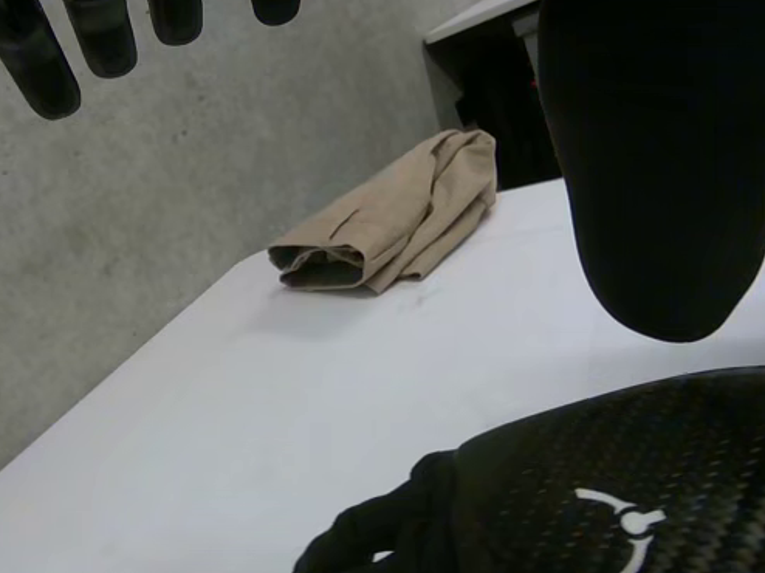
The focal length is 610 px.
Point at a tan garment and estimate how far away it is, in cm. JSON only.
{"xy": [392, 229], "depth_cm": 58.0}
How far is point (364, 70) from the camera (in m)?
1.366
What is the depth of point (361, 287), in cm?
62.5
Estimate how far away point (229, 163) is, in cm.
96.3
